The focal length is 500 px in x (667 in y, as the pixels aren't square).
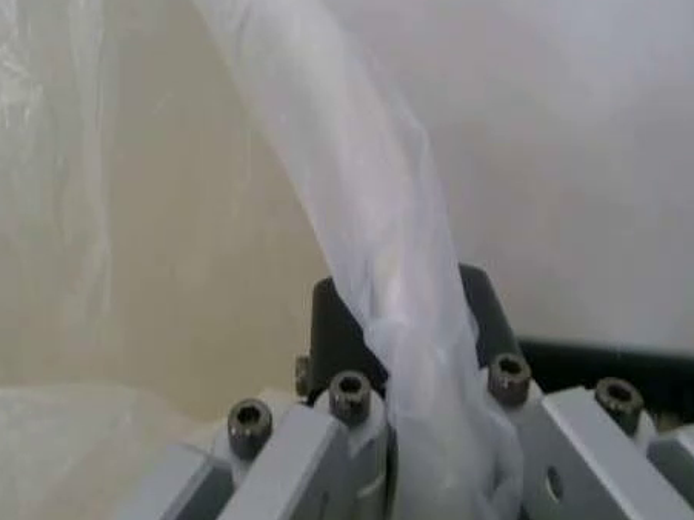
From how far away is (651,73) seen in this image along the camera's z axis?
0.31 metres

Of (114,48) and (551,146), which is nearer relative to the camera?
(114,48)

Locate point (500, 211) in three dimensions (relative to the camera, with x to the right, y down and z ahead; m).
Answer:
(0.121, -0.029, 0.399)

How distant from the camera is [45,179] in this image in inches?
6.66

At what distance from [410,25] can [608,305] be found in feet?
0.75

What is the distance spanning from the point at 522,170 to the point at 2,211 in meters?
0.33

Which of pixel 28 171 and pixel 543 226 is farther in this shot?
pixel 543 226

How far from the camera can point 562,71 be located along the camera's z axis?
0.33 metres

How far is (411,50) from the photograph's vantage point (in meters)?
0.36

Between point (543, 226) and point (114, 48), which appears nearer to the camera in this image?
point (114, 48)

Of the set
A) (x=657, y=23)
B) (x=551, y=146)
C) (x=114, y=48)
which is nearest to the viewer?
(x=114, y=48)

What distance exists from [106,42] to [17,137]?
0.146 ft

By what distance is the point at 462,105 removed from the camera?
1.209 feet

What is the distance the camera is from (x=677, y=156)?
329 mm

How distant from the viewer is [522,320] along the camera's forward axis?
44.2 cm

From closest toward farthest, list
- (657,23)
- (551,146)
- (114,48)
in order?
(114,48) → (657,23) → (551,146)

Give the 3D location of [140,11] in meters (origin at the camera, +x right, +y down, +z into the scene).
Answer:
(-0.060, -0.054, 0.142)

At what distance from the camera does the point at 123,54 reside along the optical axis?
0.494ft

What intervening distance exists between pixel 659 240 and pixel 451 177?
15.1 cm

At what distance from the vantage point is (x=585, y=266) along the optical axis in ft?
1.29

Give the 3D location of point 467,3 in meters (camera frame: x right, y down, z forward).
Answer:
(0.079, -0.128, 0.334)

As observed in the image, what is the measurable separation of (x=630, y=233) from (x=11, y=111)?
378 mm

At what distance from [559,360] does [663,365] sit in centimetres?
7.8
